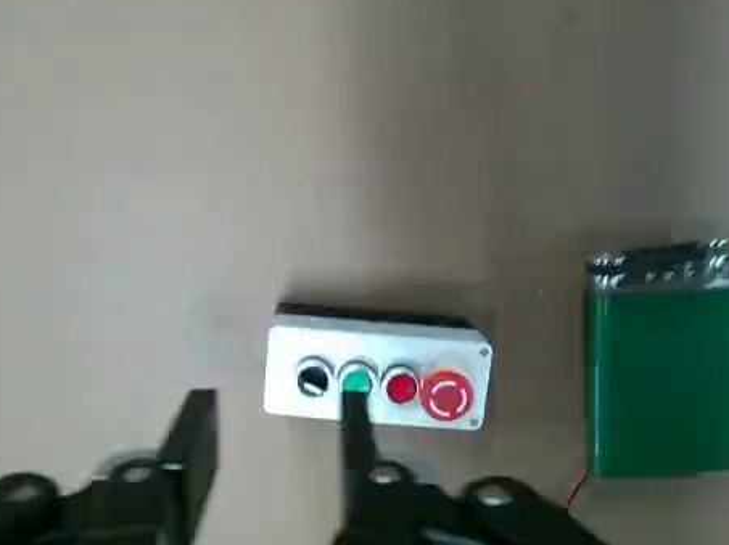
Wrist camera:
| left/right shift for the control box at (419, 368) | Right: 8.4 cm |
